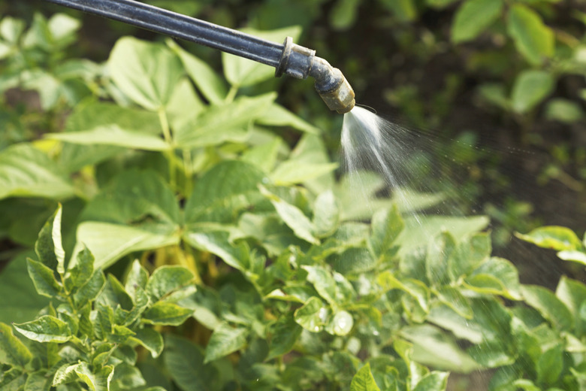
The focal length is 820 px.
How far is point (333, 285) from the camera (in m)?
0.48
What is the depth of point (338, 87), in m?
0.46
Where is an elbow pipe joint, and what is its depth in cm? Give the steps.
Position in the image: (320, 73)
Opposite edges: (283, 49), (353, 104)
Span in the image = sqrt((353 - 283)^2 + (104 - 49)^2) = 89 px
Real span: about 4.9 cm
Depth = focal length * real span / span in the image = 820 * 4.9 / 89 = 45.1 cm
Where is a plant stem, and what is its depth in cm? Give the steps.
Position in the image: (170, 146)
Opposite edges: (162, 107), (174, 188)
Span in the image = sqrt((174 - 162)^2 + (188 - 107)^2) = 82 px
Real span: about 6.3 cm
Depth = focal length * real span / span in the image = 820 * 6.3 / 82 = 63.0 cm
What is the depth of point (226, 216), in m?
0.57
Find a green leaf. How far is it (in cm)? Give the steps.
Position in the image: (113, 137)
Opposite edges: (46, 134), (169, 145)
Span in the image = sqrt((169 - 46)^2 + (145 - 134)^2) = 123 px
Real span: about 8.9 cm
Depth = focal length * real span / span in the image = 820 * 8.9 / 123 = 59.3 cm
